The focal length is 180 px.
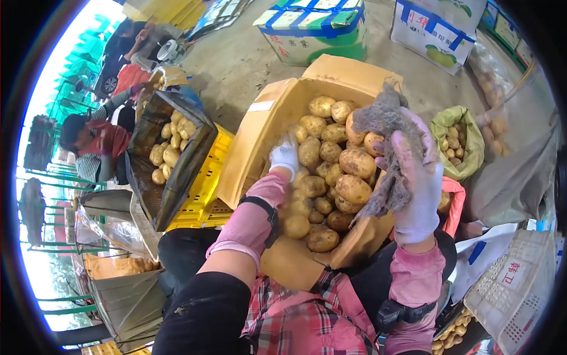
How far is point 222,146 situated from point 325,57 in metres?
0.450

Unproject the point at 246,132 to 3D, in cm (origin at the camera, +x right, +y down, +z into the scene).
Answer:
(-13.8, -17.7, 51.8)

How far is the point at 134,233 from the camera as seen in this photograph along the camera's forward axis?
2.807ft

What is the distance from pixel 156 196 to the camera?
0.613 meters

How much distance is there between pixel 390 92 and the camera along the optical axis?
0.156 m

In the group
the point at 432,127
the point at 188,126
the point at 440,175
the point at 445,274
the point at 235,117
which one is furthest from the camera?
the point at 235,117

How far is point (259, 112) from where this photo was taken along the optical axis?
0.504 meters

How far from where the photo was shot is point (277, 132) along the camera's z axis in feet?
1.804

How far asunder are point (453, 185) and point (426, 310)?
413mm

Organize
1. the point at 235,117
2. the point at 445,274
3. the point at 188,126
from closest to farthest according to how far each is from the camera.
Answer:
the point at 445,274
the point at 188,126
the point at 235,117

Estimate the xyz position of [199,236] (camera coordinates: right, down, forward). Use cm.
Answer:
(-23.3, 11.3, 40.8)

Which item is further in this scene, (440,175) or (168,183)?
(168,183)

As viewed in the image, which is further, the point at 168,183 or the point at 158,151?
the point at 158,151

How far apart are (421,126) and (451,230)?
0.444 m

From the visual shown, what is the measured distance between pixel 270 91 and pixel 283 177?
0.300 metres

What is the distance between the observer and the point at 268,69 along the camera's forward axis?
922 mm

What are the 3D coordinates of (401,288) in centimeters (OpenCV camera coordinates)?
(16.4, 14.5, 20.5)

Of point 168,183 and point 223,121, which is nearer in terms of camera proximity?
point 168,183

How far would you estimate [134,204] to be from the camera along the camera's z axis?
89.8 centimetres

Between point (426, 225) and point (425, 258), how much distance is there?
5.0 centimetres

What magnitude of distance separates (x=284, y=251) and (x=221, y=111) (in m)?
0.947

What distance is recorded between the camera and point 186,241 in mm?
391

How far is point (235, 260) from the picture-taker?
9.28 inches
